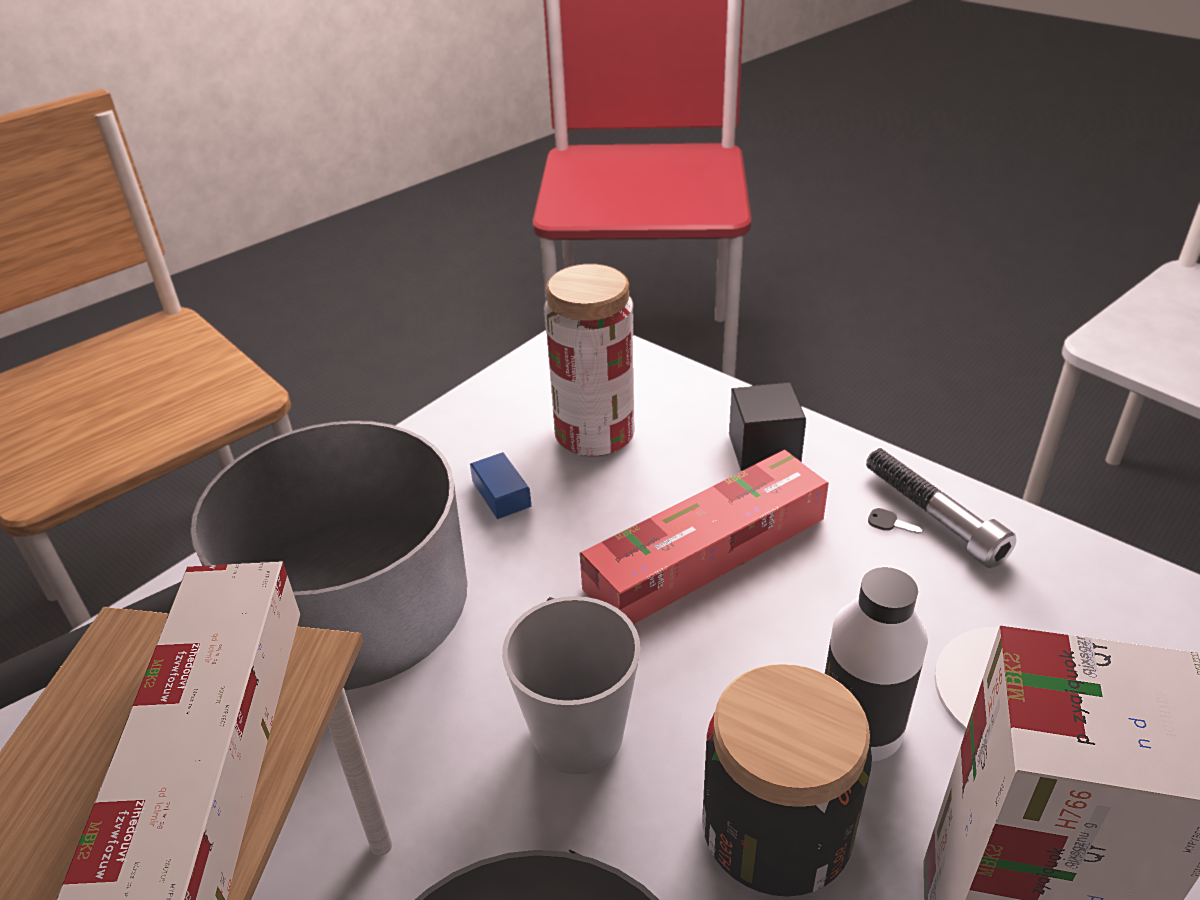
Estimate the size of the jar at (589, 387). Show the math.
True size ≈ 15.6 cm
Endpoints: (587, 264), (591, 456)
Size in the image = sqrt((591 - 587)^2 + (456 - 264)^2) = 192 px
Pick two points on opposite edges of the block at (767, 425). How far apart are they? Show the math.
True size ≈ 6.3 cm
Endpoints: (729, 429), (805, 423)
Size in the image = sqrt((805 - 729)^2 + (429 - 423)^2) = 76 px
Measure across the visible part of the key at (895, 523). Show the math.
True size ≈ 3.9 cm
Endpoints: (869, 515), (920, 532)
Size in the image = sqrt((920 - 869)^2 + (532 - 515)^2) = 54 px
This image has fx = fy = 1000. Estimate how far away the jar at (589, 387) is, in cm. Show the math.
Distance = focal length * true size / size in the image = 1000 * 15.6 / 192 = 81.2 cm
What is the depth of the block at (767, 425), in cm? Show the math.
Distance = focal length * true size / size in the image = 1000 * 6.3 / 76 = 82.9 cm
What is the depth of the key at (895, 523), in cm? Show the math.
Distance = focal length * true size / size in the image = 1000 * 3.9 / 54 = 72.2 cm
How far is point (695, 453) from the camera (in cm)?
83.1
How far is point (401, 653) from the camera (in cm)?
65.4
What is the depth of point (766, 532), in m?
0.726
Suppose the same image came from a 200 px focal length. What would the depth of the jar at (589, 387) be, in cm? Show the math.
Distance = focal length * true size / size in the image = 200 * 15.6 / 192 = 16.2 cm
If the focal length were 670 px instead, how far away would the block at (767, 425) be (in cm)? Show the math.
Distance = focal length * true size / size in the image = 670 * 6.3 / 76 = 55.5 cm
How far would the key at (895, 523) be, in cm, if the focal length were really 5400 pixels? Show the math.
Distance = focal length * true size / size in the image = 5400 * 3.9 / 54 = 390.0 cm
